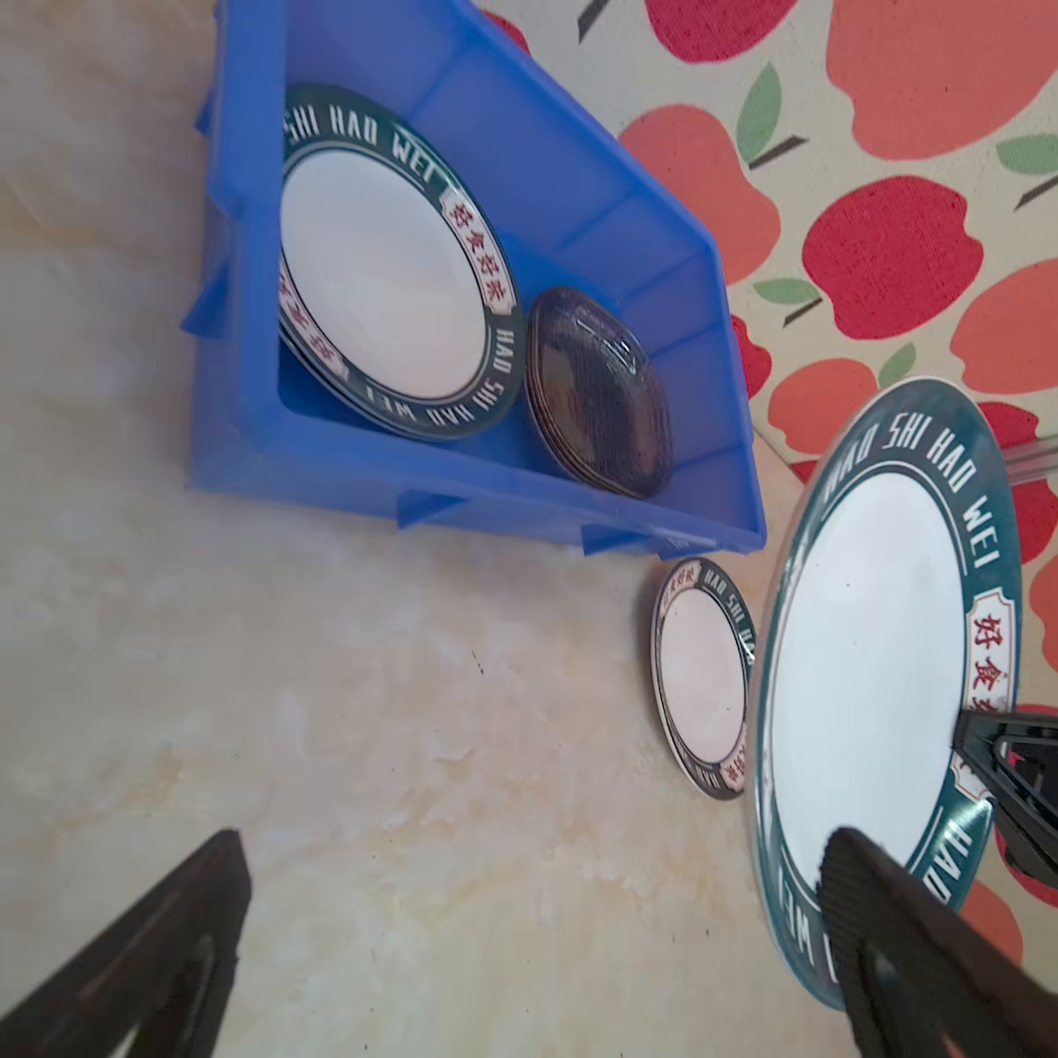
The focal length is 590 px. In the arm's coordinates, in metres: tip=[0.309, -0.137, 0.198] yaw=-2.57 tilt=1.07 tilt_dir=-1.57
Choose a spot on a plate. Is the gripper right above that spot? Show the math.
Plate: at (894, 607)
Going straight down, the gripper lands at: (175, 807)
Gap right in the image ≈ 0.160 m
Gap up in the image ≈ 0.060 m
Image right, in the arm's axes = (cos(yaw), sin(yaw)) = (cos(-2.57), sin(-2.57)) = (-0.841, -0.541)
Image up, in the arm's axes = (-sin(yaw), cos(yaw)) = (0.541, -0.841)
Move = gap right × image right + gap up × image up = 0.160 × (-0.841, -0.541) + 0.060 × (0.541, -0.841) = (-0.102, -0.137) m
New position = tip + move = (0.309, -0.137) + (-0.102, -0.137) = (0.207, -0.274) m
Length of the move = √((-0.102)² + (-0.137)²) = 0.171 m
Lined up (within 0.02 m)? 0.171 ≥ 0.02, so no
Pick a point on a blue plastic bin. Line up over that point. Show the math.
Blue plastic bin: at (588, 222)
Going straight down, the gripper lands at: (175, 807)
Gap right in the image ≈ 0.187 m
Gap up in the image ≈ 0.358 m
Image right, in the arm's axes = (cos(yaw), sin(yaw)) = (cos(-2.57), sin(-2.57)) = (-0.841, -0.541)
Image up, in the arm's axes = (-sin(yaw), cos(yaw)) = (0.541, -0.841)
Move = gap right × image right + gap up × image up = 0.187 × (-0.841, -0.541) + 0.358 × (0.541, -0.841) = (0.036, -0.402) m
New position = tip + move = (0.309, -0.137) + (0.036, -0.402) = (0.345, -0.539) m
Length of the move = √(0.036² + (-0.402)²) = 0.404 m
Already lined up (within 0.02 m)? 0.404 ≥ 0.02, so no
